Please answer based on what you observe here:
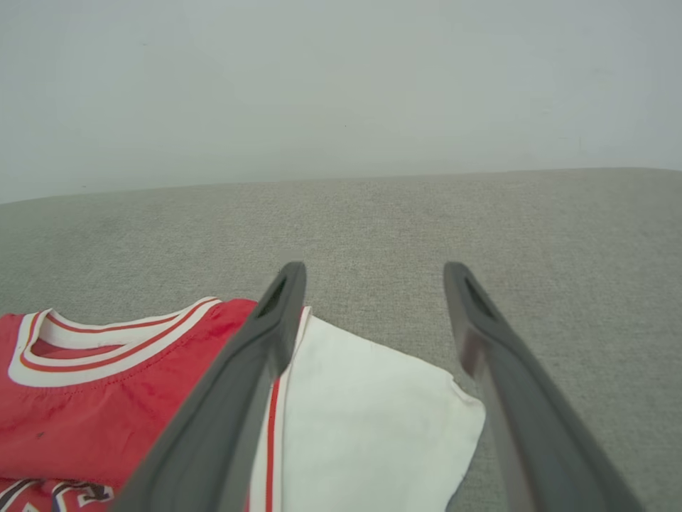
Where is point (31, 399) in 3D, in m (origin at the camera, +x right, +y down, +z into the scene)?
(-0.183, 0.085, 0.210)

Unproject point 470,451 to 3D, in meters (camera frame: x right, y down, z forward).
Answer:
(0.066, 0.101, 0.172)

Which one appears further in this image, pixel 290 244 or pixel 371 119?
pixel 371 119

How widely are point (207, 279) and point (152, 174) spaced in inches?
18.21

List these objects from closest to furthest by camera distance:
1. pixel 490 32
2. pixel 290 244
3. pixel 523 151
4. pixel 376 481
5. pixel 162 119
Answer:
1. pixel 376 481
2. pixel 290 244
3. pixel 490 32
4. pixel 523 151
5. pixel 162 119

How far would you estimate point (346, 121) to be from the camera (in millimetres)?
538

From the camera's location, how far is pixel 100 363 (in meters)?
0.23

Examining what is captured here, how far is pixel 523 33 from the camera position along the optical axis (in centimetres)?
42.5

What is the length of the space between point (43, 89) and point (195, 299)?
1.879 ft

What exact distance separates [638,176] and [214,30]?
0.57m

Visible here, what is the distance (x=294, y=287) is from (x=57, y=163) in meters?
0.81

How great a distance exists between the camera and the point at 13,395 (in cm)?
21.4

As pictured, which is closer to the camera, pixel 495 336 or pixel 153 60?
pixel 495 336

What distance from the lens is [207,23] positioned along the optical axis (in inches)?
19.00

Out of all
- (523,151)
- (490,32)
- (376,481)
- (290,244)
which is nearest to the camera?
(376,481)

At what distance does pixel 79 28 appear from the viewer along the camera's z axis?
514 mm

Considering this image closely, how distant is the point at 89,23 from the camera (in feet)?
1.66

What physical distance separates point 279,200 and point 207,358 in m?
0.21

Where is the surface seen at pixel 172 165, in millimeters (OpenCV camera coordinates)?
(-301, -163, 640)

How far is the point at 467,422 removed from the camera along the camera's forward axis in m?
0.18

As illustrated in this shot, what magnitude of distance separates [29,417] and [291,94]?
477 mm

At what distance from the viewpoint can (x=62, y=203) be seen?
497 millimetres

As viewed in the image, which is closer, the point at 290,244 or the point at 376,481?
the point at 376,481
